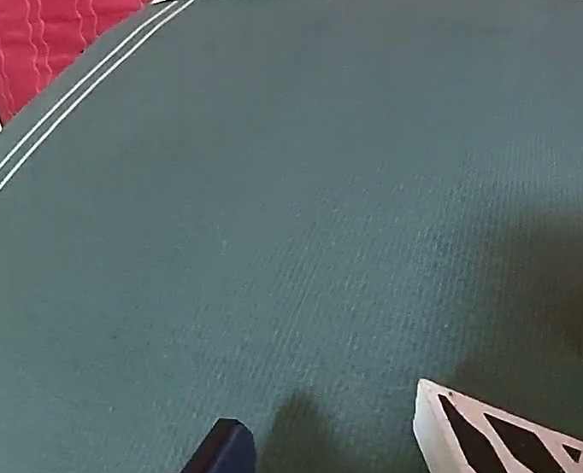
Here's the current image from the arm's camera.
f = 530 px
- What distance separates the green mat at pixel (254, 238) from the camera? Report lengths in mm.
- 190 millimeters.
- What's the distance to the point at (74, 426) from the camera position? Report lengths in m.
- 0.146 meters.
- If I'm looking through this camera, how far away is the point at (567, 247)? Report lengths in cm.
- 16.8 centimeters.
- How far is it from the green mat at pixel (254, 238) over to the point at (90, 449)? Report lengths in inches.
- 3.6 inches.
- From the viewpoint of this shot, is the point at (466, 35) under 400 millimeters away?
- Yes.
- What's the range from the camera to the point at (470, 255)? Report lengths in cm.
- 17.1 centimeters.
